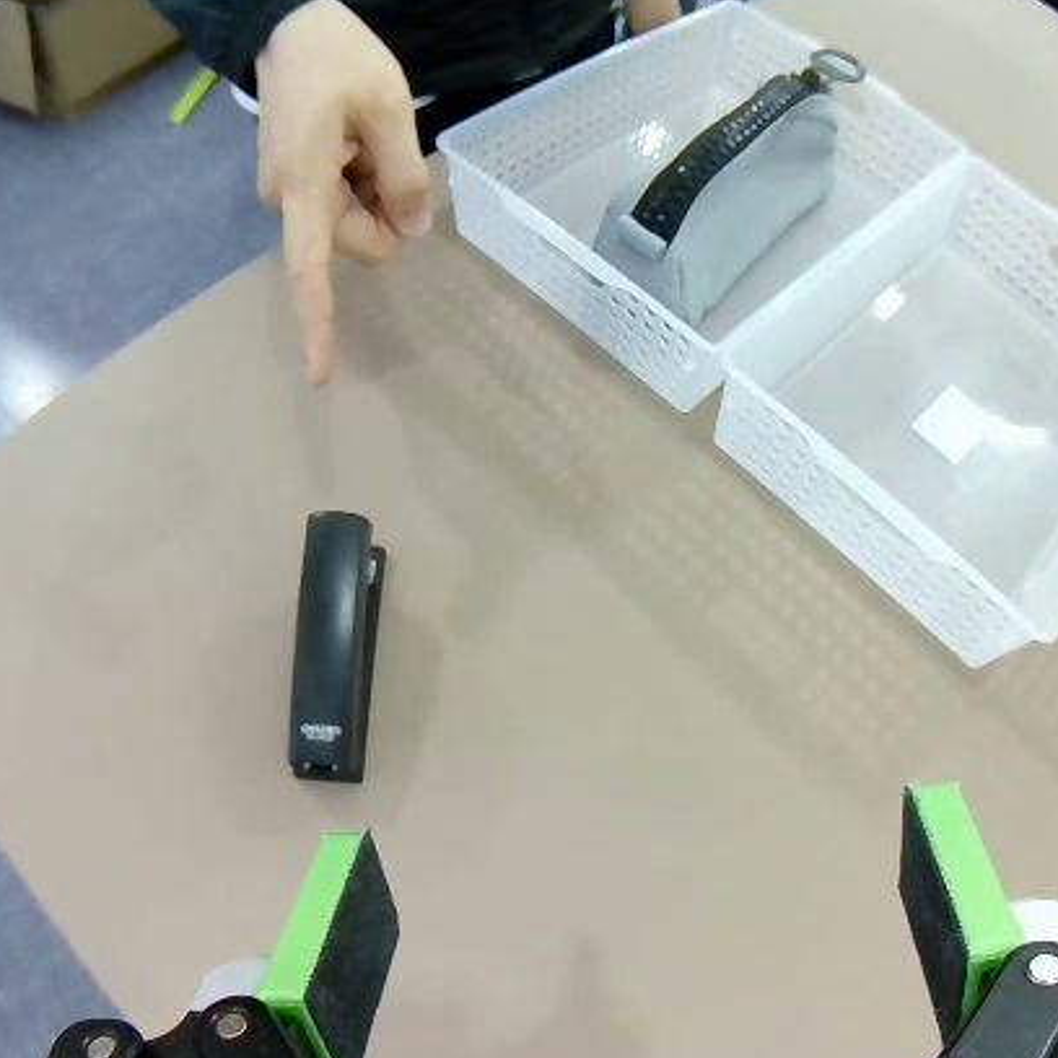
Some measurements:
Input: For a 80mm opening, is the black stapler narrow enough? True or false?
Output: true
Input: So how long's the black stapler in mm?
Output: Probably 118mm.
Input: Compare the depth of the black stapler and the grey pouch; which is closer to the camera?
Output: That's the black stapler.
